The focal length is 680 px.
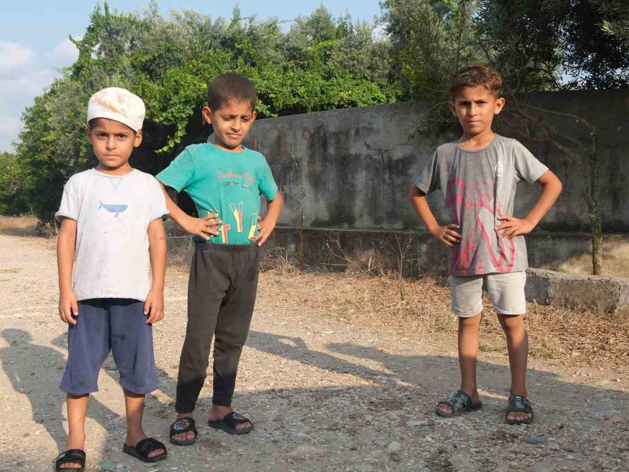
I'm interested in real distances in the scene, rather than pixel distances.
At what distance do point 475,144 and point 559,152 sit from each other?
4320mm

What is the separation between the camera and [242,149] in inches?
134

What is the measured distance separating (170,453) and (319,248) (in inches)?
250

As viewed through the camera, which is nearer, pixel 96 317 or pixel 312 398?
pixel 96 317

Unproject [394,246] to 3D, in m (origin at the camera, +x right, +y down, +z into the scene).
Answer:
(0.96, 0.13, 8.31)

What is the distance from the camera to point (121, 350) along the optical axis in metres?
2.97

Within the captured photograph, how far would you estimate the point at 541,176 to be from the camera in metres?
3.47

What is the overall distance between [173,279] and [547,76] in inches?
213

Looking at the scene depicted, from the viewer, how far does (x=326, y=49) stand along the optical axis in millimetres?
17528

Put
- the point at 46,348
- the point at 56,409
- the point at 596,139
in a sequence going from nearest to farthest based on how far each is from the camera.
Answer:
1. the point at 56,409
2. the point at 46,348
3. the point at 596,139

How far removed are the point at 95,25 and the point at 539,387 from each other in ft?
59.0

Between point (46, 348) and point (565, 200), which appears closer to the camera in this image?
point (46, 348)

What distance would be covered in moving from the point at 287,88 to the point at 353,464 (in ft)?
32.4

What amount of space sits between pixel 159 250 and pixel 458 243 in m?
1.52

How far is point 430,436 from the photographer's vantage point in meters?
3.26

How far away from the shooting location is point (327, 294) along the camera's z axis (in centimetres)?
752

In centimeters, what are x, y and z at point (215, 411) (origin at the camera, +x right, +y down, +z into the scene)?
(-50, 88, 343)

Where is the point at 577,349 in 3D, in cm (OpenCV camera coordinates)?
(192, 83, 505)

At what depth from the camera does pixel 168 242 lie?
39.2 feet

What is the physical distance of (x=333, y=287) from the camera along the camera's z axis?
25.7ft

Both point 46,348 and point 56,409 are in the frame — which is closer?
point 56,409

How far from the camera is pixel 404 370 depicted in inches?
181

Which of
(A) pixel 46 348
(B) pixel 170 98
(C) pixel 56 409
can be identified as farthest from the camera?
(B) pixel 170 98
